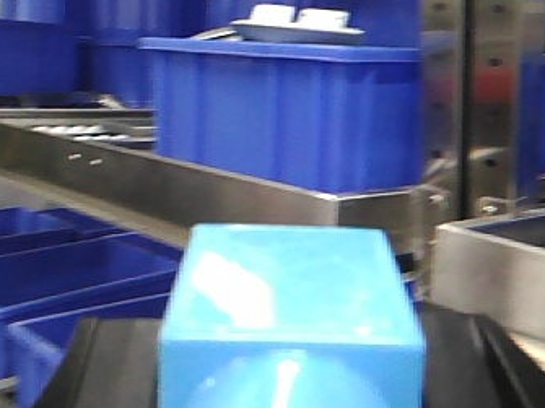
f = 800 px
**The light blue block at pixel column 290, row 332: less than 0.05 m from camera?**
no

